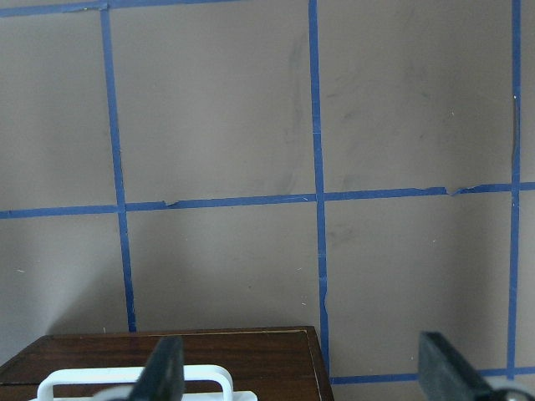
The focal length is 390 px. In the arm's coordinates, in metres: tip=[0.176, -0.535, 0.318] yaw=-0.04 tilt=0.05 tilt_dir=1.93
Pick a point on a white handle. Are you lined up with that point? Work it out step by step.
White handle: at (194, 372)
Where the gripper would land: (285, 236)
Gap right in the picture ≈ -0.080 m
Gap up in the picture ≈ -0.090 m
Picture right, in the arm's axes = (cos(yaw), sin(yaw)) = (cos(-0.04), sin(-0.04)) = (0.999, -0.040)
Picture up, in the arm's axes = (-sin(yaw), cos(yaw)) = (0.040, 0.999)
Move = gap right * picture right + gap up * picture up = -0.080 * (0.999, -0.040) + (-0.090) * (0.040, 0.999) = (-0.084, -0.087) m
Goal = tip + move = (0.176, -0.535) + (-0.084, -0.087) = (0.092, -0.622) m
Distance to move = sqrt((-0.084)^2 + (-0.087)^2) = 0.121 m
Lined up (within 0.02 m)? 0.121 >= 0.02, so no
